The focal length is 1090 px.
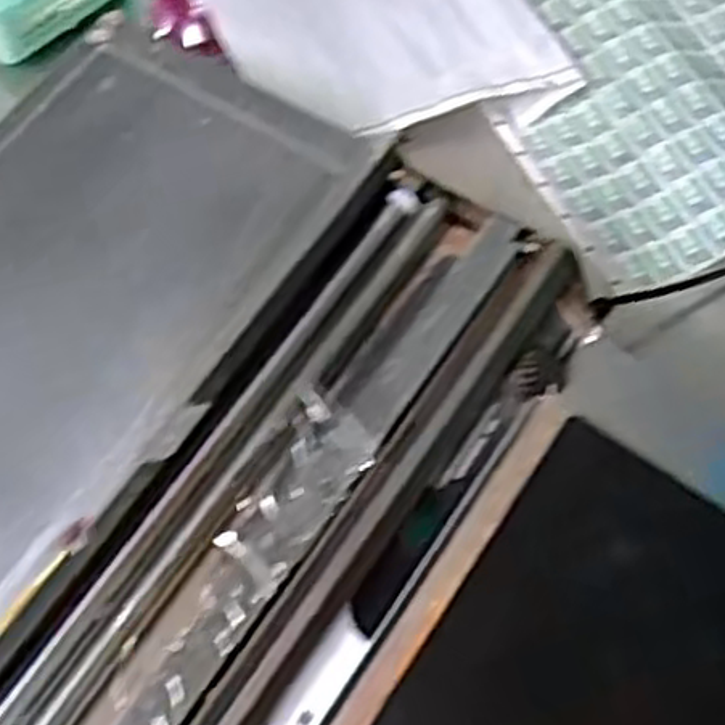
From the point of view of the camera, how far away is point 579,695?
47.2cm

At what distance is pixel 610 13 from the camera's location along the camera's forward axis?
2.550 ft

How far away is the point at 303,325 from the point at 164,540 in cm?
11.0

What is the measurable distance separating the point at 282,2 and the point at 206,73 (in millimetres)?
149

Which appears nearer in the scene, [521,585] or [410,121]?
[521,585]

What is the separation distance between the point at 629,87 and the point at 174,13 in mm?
310

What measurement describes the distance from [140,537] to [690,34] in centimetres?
55.4

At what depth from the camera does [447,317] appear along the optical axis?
1.537 ft

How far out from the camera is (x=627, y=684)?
0.472 meters

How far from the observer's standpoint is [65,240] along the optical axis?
0.498 m

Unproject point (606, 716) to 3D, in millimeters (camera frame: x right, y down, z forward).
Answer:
(101, 147, 469)

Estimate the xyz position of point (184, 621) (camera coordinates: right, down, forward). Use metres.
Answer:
(-0.072, 0.103, 0.436)

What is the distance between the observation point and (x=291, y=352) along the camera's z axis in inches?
18.67

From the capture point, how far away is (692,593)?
481 mm

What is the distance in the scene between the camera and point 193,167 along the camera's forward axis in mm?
516

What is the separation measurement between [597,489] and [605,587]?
0.145ft

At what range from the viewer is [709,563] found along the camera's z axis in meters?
0.489

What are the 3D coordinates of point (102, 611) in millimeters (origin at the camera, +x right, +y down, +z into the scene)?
(-103, 98, 426)

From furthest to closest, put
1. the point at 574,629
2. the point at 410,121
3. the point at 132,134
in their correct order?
the point at 410,121 > the point at 132,134 > the point at 574,629

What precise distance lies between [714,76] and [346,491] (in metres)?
0.473

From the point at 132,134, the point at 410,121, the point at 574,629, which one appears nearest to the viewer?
the point at 574,629
